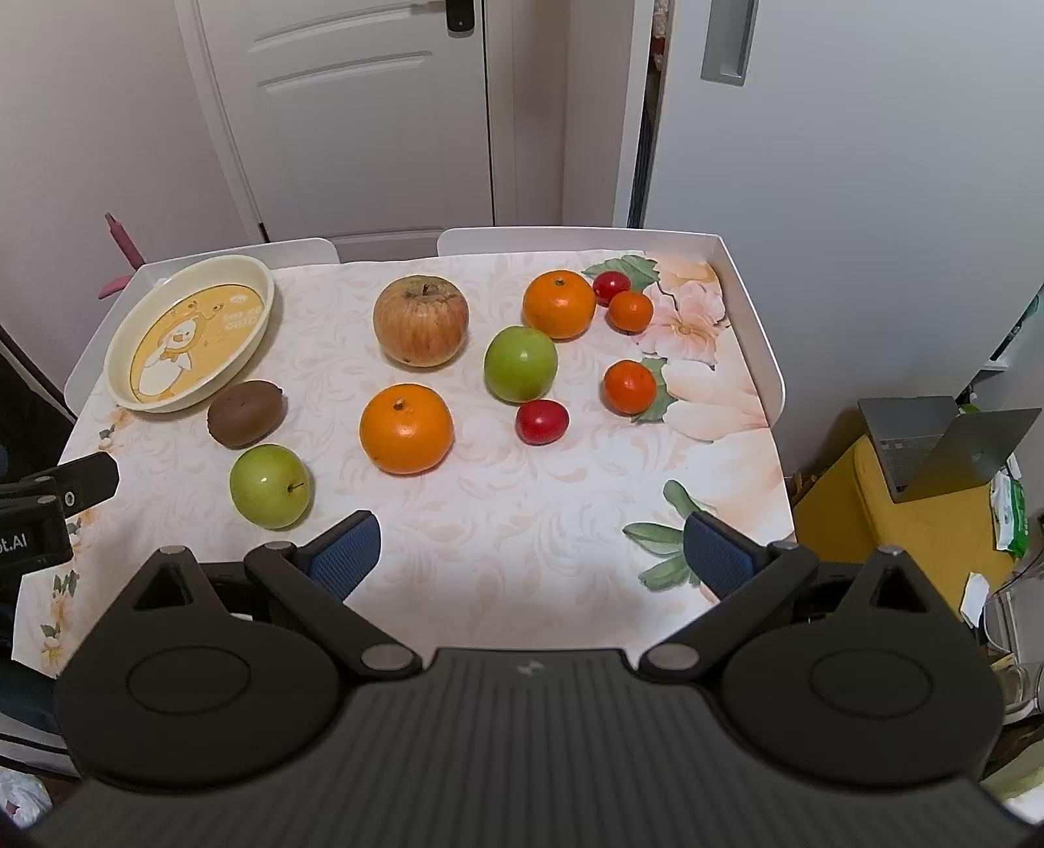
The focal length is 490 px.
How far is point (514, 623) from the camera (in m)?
0.267
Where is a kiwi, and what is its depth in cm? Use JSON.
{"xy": [245, 413], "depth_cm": 32.1}
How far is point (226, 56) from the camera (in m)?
0.882
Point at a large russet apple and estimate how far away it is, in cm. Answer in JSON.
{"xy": [418, 313], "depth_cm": 33.7}
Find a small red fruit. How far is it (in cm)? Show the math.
Position in the image: (541, 422)
Edge pixels: (515, 421), (568, 421)
Apparent span = 568 − 515 = 53 px
True span ≈ 3.6 cm
Distance from the camera = focal length × true span / apparent span = 490 × 3.6 / 53 = 33.3 cm
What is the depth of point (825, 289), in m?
0.584
